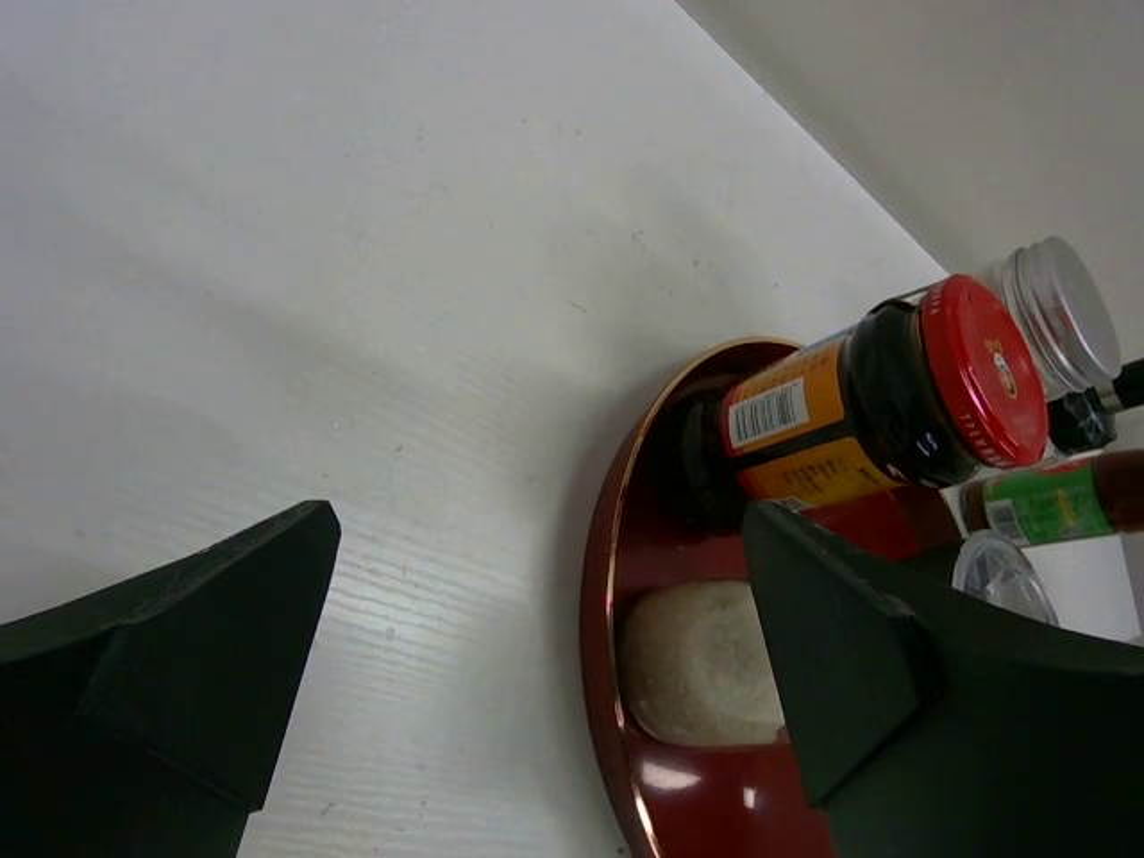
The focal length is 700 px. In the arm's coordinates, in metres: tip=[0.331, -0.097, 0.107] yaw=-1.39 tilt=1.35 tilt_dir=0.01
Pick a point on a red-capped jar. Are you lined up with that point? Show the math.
Red-capped jar: at (923, 394)
Where the gripper would land if it went straight down: (357, 587)
Gap right in the image: about 0.119 m
Gap up in the image: about 0.052 m
Image right, in the arm's axes = (cos(yaw), sin(yaw)) = (cos(-1.39), sin(-1.39)) = (0.180, -0.984)
Image up, in the arm's axes = (-sin(yaw), cos(yaw)) = (0.984, 0.180)
Move = gap right * image right + gap up * image up = 0.119 * (0.180, -0.984) + 0.052 * (0.984, 0.180) = (0.073, -0.108) m
New position = tip + move = (0.331, -0.097) + (0.073, -0.108) = (0.404, -0.205) m
Length of the move = sqrt(0.073^2 + (-0.108)^2) = 0.130 m
Lined up (within 0.02 m)? 0.130 >= 0.02, so no
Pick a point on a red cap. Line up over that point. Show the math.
Red cap: at (984, 367)
Where the gripper would land if it went straight down: (357, 587)
Gap right in the image: about 0.133 m
Gap up in the image: about 0.060 m
Image right, in the arm's axes = (cos(yaw), sin(yaw)) = (cos(-1.39), sin(-1.39)) = (0.180, -0.984)
Image up, in the arm's axes = (-sin(yaw), cos(yaw)) = (0.984, 0.180)
Move = gap right * image right + gap up * image up = 0.133 * (0.180, -0.984) + 0.060 * (0.984, 0.180) = (0.083, -0.120) m
New position = tip + move = (0.331, -0.097) + (0.083, -0.120) = (0.414, -0.217) m
Length of the move = sqrt(0.083^2 + (-0.120)^2) = 0.146 m
Lined up before the move (within 0.02 m)? 0.146 >= 0.02, so no
